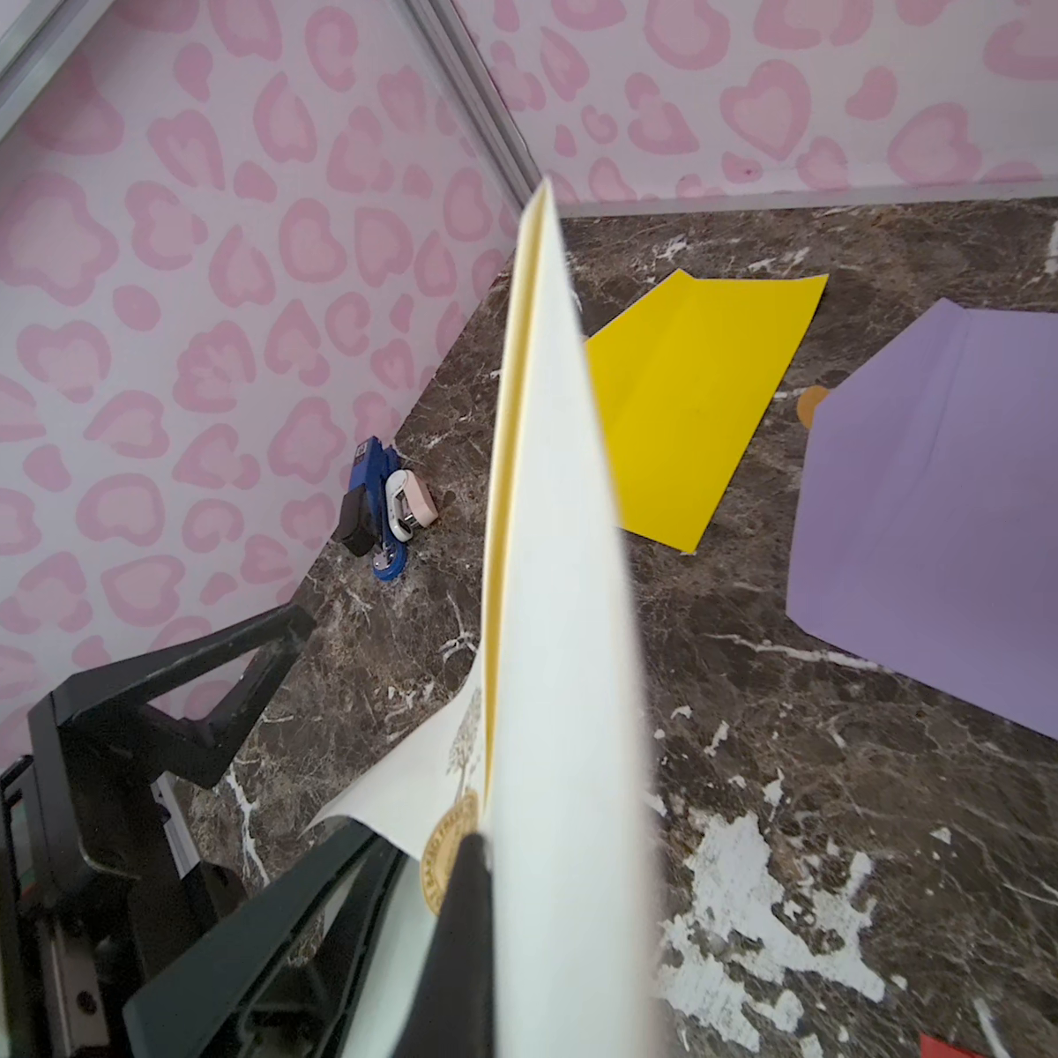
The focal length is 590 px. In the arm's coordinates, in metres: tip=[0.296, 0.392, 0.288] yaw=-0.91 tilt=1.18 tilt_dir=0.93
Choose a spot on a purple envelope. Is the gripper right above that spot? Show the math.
Purple envelope: at (997, 443)
Going straight down, the gripper lands at: (800, 958)
Offset right in the picture ≈ 0.166 m
Offset up in the picture ≈ 0.219 m
Picture right, in the arm's axes = (cos(yaw), sin(yaw)) = (cos(-0.91), sin(-0.91)) = (0.614, -0.790)
Picture up, in the arm's axes = (-sin(yaw), cos(yaw)) = (0.790, 0.614)
Move = offset right * picture right + offset up * picture up = 0.166 * (0.614, -0.790) + 0.219 * (0.790, 0.614) = (0.275, 0.003) m
New position = tip + move = (0.296, 0.392) + (0.275, 0.003) = (0.571, 0.395) m
Distance to move = sqrt(0.275^2 + 0.003^2) = 0.275 m
Lined up (within 0.02 m)? 0.275 >= 0.02, so no
